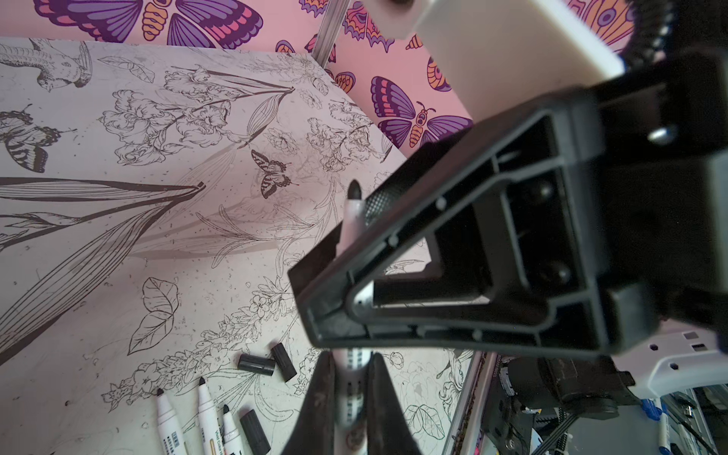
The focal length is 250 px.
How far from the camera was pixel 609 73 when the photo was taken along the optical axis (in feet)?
0.23

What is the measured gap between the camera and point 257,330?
277 millimetres

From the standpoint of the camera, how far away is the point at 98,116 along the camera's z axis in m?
0.32

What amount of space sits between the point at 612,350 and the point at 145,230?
35.7 cm

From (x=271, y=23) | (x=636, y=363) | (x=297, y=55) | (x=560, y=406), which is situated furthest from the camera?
(x=297, y=55)

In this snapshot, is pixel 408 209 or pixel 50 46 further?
pixel 50 46

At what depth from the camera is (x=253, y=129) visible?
439 millimetres

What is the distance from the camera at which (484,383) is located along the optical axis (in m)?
0.37

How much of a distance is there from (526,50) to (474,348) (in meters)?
0.09

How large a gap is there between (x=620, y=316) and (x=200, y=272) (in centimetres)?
31.8

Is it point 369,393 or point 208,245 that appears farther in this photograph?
point 208,245

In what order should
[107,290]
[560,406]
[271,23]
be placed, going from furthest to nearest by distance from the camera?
[271,23] → [560,406] → [107,290]

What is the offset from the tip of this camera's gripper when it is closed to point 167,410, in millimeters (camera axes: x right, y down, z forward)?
(-147, 92, 113)

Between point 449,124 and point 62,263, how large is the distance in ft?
2.20

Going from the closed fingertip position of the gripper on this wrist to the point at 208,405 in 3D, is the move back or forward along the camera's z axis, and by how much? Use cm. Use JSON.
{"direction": "forward", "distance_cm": 12.4}

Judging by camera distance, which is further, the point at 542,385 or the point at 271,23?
the point at 271,23

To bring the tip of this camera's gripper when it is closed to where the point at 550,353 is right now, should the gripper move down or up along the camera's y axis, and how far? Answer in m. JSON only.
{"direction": "up", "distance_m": 0.018}

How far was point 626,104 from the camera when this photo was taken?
60mm

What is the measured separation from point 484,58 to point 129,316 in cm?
31.5

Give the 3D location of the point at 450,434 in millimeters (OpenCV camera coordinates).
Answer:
(125, 247, 317)

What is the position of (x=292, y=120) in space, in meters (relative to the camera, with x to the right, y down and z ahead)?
(-0.112, -0.187, 0.504)

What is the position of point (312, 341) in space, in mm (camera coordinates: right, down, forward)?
(-10, 31, 71)

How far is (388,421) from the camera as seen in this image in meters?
0.06

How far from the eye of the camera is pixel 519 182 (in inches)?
2.66

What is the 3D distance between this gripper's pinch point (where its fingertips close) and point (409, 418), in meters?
0.28

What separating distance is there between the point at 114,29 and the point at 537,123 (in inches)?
23.13

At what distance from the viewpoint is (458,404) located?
1.132 ft
